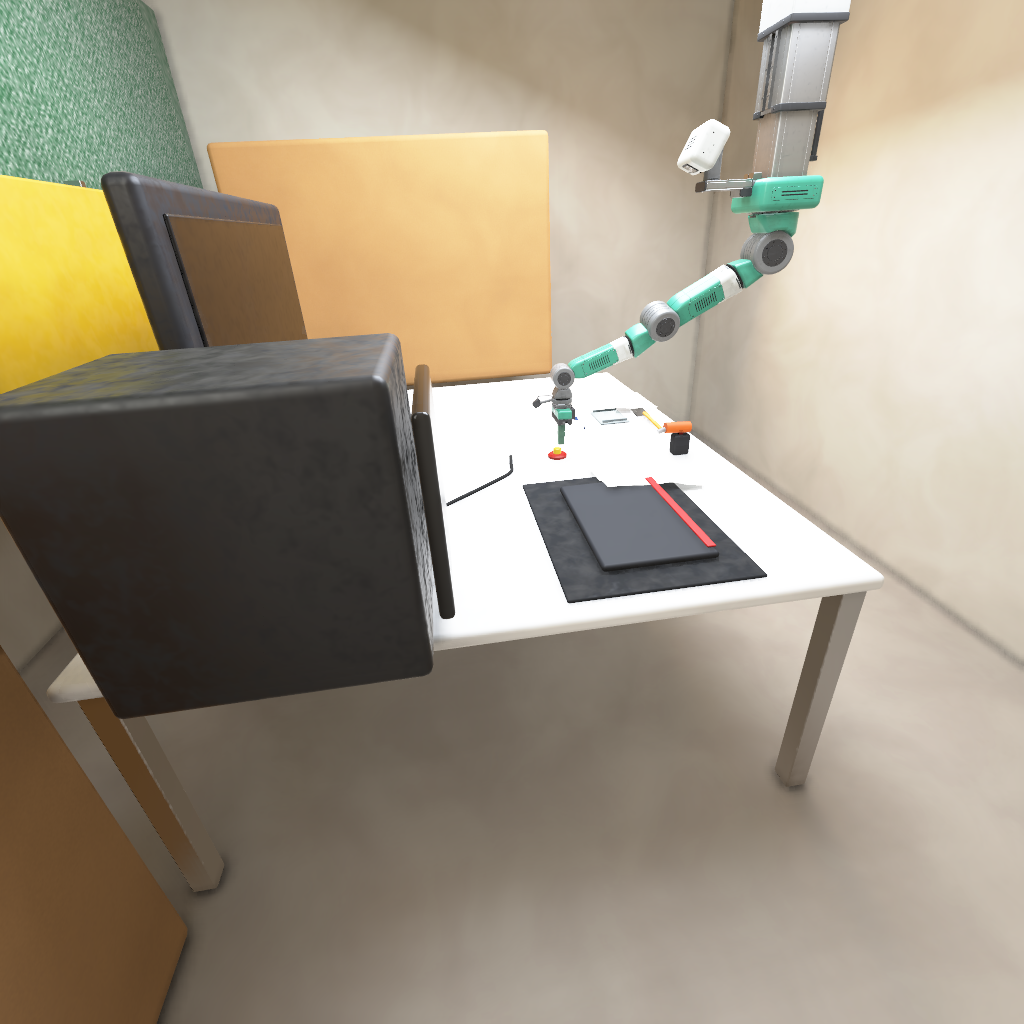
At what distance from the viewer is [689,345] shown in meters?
3.916

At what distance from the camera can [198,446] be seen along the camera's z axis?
69.3cm

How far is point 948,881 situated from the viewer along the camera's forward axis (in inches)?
49.99

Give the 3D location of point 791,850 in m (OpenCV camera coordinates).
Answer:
(0.718, 0.870, 1.350)

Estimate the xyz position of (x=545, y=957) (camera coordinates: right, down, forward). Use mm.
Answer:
(75, 998, 1178)

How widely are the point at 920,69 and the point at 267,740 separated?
337.7cm

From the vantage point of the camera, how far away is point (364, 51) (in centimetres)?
289.6

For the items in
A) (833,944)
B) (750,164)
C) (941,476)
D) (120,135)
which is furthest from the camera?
(750,164)

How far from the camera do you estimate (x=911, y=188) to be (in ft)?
6.782

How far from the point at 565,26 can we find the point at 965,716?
12.502ft

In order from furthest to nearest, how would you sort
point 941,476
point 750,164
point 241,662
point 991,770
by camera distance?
point 750,164 > point 941,476 > point 991,770 > point 241,662

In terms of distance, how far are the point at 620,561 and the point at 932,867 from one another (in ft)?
3.635

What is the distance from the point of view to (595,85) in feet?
10.218

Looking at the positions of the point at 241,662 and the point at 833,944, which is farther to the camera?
the point at 833,944

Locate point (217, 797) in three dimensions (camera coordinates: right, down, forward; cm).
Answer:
(-87.7, 85.0, 156.5)

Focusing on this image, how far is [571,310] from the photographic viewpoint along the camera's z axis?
368.1 centimetres

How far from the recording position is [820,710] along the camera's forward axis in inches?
53.57

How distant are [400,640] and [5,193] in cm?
168.9

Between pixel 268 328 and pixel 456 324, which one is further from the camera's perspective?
pixel 456 324

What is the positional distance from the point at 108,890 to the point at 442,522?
989mm

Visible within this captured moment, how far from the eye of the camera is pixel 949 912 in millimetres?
1214

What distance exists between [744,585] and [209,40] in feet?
12.379

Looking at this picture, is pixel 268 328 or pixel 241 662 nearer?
pixel 241 662
